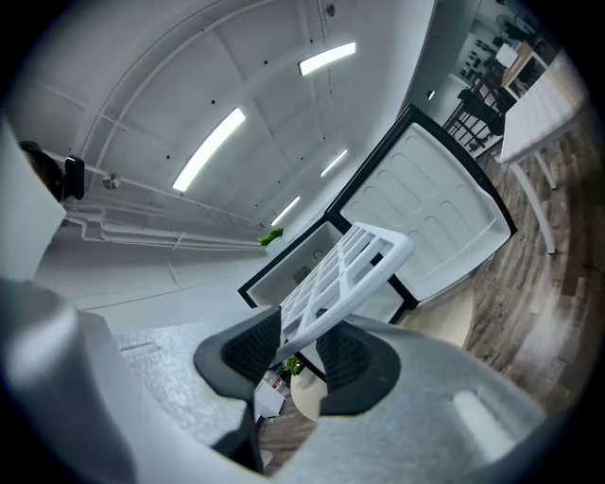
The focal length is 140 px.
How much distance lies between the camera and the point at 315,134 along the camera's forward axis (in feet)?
11.558

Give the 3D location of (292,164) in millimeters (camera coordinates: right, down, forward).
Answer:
(-255, -2231, 3948)

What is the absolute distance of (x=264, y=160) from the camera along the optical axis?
10.209ft

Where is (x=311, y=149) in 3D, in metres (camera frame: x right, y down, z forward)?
(0.320, -2.756, 3.979)

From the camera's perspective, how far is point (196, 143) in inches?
67.17

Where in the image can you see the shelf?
[345,269]

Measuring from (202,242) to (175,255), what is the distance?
57.2 centimetres

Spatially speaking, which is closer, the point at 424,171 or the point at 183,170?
the point at 424,171

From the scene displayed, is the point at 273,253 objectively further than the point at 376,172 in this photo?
Yes

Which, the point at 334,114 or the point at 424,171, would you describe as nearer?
the point at 424,171

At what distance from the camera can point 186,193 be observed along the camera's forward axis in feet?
7.368

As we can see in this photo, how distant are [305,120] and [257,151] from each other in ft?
4.790

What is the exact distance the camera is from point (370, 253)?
3.90 inches

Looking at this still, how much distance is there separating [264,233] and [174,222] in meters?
3.125

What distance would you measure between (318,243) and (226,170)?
288.6cm

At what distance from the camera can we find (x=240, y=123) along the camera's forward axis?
1.311 meters

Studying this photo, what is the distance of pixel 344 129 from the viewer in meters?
3.855

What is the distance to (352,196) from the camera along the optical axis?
0.417 metres
